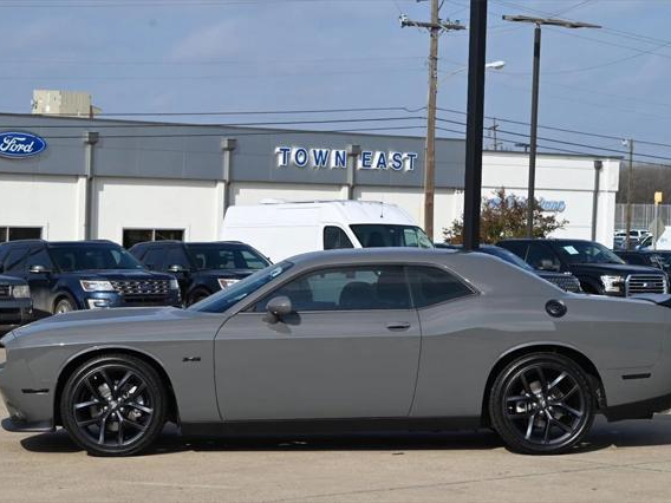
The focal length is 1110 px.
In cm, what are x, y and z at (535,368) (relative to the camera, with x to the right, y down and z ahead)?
(144, 85, 797)

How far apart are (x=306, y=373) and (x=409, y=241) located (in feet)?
49.3

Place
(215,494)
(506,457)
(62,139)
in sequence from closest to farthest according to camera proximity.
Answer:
(215,494) < (506,457) < (62,139)

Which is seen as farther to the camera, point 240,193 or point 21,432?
point 240,193

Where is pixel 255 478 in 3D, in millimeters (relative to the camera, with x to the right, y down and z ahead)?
(-521, 1486, 7225)

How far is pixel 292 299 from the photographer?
801cm

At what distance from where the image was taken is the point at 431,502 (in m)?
6.57

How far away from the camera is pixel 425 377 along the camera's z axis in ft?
25.9

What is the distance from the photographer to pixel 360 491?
22.5 feet

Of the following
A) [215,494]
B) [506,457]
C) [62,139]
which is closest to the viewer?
[215,494]

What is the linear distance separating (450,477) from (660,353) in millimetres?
2004

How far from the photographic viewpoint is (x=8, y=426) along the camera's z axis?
8.04 metres

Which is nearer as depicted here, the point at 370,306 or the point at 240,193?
the point at 370,306

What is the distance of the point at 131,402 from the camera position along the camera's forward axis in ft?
25.8

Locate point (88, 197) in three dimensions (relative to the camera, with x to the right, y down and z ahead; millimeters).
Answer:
(-9680, -2102, 43229)

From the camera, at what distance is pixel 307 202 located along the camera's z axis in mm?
24796

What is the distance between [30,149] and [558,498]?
38291 millimetres

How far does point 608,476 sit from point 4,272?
14797 mm

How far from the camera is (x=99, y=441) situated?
786 cm

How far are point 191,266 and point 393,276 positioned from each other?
13.8 meters

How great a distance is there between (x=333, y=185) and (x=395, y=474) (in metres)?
42.1

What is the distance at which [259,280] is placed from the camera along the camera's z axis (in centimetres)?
832

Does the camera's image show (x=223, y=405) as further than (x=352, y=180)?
No
